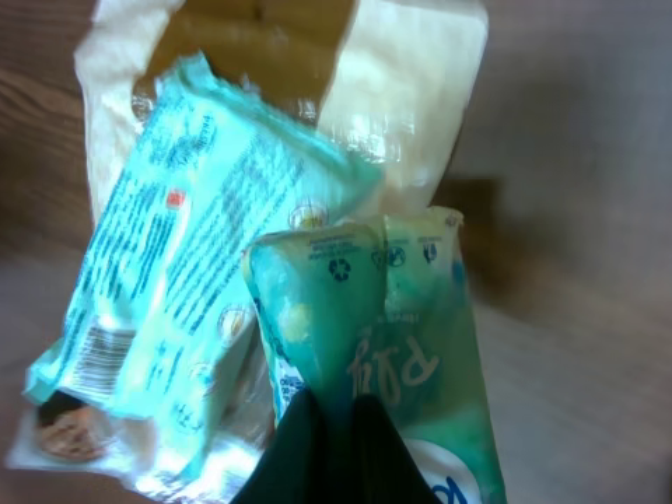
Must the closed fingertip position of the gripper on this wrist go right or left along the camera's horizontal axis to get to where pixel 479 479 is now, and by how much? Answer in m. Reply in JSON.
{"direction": "right", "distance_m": 0.028}

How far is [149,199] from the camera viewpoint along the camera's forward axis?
0.143 m

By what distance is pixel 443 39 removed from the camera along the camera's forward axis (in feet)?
0.464

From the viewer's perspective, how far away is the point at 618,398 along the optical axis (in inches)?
5.58

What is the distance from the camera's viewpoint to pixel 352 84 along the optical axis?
147 mm

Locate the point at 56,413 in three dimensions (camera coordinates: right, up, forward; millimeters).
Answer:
(-124, -72, 204)

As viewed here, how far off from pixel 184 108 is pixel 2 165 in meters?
0.174

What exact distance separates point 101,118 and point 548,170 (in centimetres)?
15.9

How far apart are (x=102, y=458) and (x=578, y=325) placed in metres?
0.211

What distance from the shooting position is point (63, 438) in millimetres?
207

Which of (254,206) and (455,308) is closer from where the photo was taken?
(455,308)

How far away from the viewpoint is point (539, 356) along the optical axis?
0.150 meters

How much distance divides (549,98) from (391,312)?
0.290ft

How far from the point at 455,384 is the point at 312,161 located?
7.7 cm

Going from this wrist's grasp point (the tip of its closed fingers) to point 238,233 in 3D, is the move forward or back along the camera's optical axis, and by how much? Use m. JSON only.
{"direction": "forward", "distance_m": 0.042}

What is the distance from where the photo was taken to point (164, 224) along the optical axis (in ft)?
0.465

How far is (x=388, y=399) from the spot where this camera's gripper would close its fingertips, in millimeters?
10

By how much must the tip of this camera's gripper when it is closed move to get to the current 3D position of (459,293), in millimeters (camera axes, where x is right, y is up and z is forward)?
(24, 25, 5)

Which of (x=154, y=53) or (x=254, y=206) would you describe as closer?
(x=254, y=206)

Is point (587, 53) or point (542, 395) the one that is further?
point (542, 395)

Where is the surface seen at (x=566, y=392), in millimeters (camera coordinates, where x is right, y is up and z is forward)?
(77, -47, 148)

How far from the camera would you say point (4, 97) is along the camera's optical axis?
0.240 metres

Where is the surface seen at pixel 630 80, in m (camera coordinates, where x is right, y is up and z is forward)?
(0.083, 0.048, 0.124)

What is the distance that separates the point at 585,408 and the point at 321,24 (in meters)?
0.155

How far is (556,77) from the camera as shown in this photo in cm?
13.1

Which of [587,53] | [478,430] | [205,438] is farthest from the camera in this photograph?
[205,438]

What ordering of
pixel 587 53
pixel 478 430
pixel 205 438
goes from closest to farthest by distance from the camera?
pixel 478 430 → pixel 587 53 → pixel 205 438
